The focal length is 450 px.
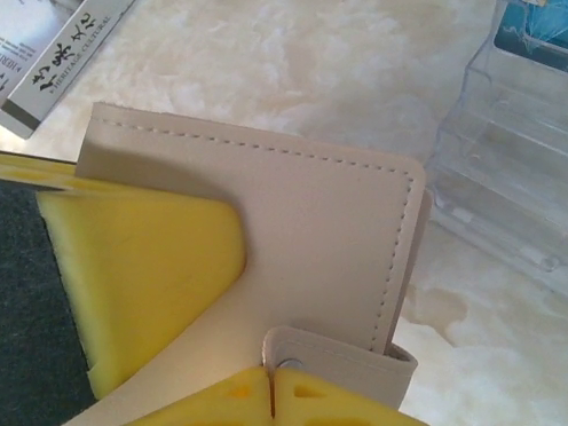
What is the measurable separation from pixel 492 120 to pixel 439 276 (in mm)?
109

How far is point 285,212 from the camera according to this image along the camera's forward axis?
9.9cm

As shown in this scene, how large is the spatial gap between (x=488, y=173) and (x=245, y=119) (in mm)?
183

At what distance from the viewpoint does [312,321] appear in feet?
0.336

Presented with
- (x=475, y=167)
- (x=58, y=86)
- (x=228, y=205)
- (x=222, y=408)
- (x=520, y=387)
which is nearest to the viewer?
(x=222, y=408)

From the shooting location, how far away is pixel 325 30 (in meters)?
0.370

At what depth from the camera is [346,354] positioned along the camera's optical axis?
0.100m

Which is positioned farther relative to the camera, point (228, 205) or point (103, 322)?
point (228, 205)

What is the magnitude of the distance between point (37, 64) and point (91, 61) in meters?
0.054

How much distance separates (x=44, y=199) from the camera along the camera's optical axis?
6.7 centimetres

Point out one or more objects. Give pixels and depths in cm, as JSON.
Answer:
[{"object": "tan card holder", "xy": [302, 218], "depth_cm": 9.9}]

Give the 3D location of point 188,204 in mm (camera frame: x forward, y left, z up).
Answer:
(86, 18, 2)

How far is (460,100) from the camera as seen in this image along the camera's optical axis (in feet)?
1.008

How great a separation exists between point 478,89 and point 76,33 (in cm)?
37.1

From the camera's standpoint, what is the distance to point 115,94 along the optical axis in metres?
0.426

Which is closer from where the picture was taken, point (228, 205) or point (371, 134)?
point (228, 205)

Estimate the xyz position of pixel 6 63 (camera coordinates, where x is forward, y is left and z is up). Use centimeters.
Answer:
(43.7, 27.6, 14.8)

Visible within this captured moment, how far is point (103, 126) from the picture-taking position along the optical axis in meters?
0.095
